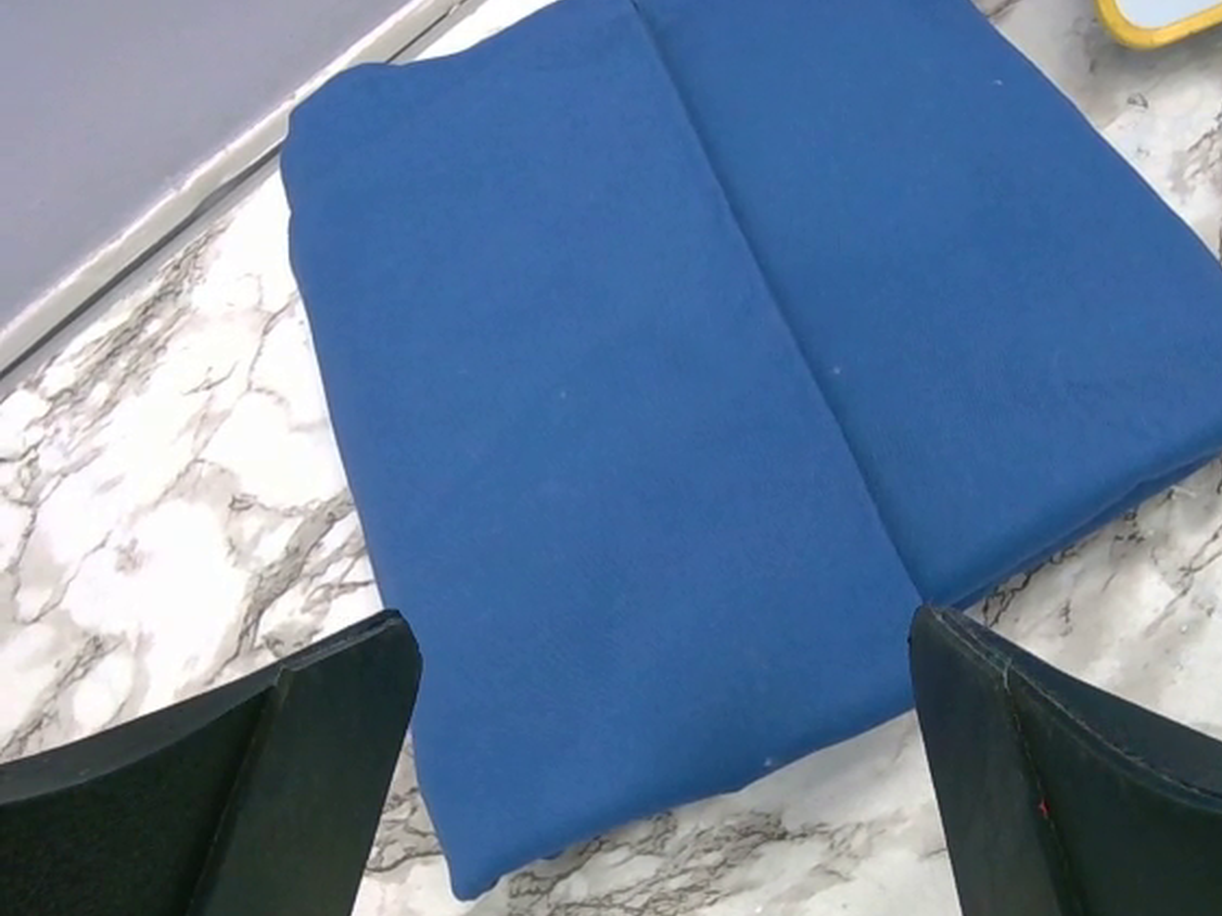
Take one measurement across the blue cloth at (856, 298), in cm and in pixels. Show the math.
Actual size ≈ 27.4 cm
Opposite edges: (359, 505), (1139, 182)
Size in the image = √((1139 − 359)² + (505 − 182)²) = 844 px
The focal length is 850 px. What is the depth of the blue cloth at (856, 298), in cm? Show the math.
Distance = focal length × actual size ÷ size in the image = 850 × 27.4 ÷ 844 = 27.6 cm
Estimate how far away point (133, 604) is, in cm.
37.5
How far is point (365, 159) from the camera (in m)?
0.321
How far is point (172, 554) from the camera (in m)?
0.378
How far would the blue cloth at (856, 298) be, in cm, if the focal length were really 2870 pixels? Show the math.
Distance = focal length × actual size ÷ size in the image = 2870 × 27.4 ÷ 844 = 93.2 cm
